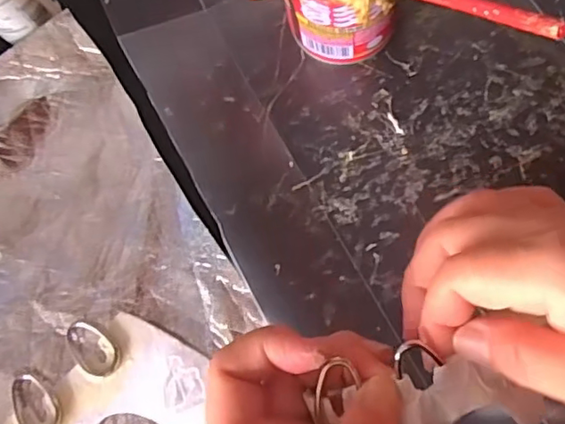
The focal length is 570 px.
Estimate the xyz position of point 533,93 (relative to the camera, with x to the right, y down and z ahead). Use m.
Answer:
(0.143, -0.067, 0.309)

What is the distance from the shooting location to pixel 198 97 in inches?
13.00

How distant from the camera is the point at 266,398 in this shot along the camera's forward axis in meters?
0.22

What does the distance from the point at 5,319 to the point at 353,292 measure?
0.18m

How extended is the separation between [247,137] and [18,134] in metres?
0.13

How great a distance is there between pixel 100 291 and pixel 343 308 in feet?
0.42

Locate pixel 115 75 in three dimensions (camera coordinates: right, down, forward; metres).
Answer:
(-0.098, -0.082, 0.349)

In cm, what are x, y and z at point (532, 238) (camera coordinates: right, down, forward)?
(8.0, 0.9, 17.9)

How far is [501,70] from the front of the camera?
31.6 centimetres

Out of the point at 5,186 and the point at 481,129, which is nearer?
the point at 481,129

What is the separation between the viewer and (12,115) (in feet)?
1.14

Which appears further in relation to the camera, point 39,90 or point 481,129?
point 39,90

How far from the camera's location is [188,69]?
336mm

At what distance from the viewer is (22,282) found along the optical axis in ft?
1.08

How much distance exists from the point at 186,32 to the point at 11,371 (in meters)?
0.20

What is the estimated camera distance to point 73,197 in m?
0.34

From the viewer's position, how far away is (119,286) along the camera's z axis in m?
0.32

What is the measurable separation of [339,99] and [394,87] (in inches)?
1.30

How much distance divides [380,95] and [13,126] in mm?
212

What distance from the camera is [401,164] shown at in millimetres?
314
